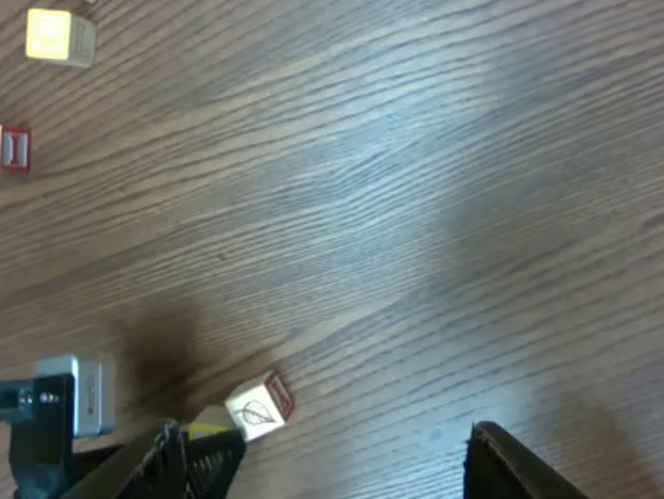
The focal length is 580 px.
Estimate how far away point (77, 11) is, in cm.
39.2
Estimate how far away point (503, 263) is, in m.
0.359
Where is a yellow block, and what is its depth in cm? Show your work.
Position in the image: (48, 22)
Edge pixels: (49, 11), (49, 59)
Size in the image = 59 - 11 = 48 px
True size ≈ 3.0 cm
Distance = focal length · true size / size in the image = 580 · 3.0 / 48 = 36.2 cm
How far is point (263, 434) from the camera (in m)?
0.370
